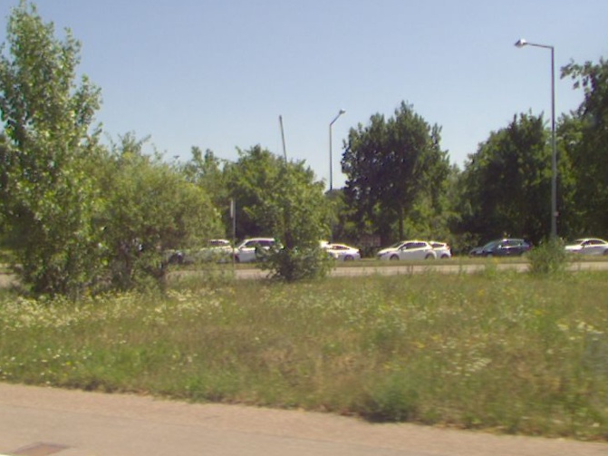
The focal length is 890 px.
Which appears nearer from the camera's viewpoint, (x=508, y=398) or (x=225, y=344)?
(x=508, y=398)

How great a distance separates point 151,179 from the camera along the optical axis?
770 inches

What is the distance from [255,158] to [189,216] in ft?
135

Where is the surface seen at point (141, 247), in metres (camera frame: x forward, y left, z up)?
(21.54, 3.98, -0.47)

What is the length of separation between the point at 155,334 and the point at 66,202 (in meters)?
8.07

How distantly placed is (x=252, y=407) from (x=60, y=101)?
11.9 metres

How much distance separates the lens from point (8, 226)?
18.7 meters

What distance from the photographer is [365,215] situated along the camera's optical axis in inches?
2594

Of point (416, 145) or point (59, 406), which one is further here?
point (416, 145)

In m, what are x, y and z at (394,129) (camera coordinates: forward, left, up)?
(62.51, -6.21, 6.59)

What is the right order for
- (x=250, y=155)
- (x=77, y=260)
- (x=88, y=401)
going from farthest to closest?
(x=250, y=155), (x=77, y=260), (x=88, y=401)

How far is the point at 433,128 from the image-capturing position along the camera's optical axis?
6647 centimetres

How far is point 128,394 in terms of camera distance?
826 cm

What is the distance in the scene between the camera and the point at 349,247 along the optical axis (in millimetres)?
69625

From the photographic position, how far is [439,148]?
66106 millimetres

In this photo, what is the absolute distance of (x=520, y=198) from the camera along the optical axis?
67.7m

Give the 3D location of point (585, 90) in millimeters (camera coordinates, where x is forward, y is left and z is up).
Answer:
(42358, -13048, 6143)

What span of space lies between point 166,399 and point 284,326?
16.7 feet

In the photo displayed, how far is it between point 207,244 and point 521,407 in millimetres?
14247

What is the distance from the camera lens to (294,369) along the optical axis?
872 cm

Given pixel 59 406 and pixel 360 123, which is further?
pixel 360 123

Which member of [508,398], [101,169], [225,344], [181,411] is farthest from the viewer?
[101,169]

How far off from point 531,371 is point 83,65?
44.8 feet
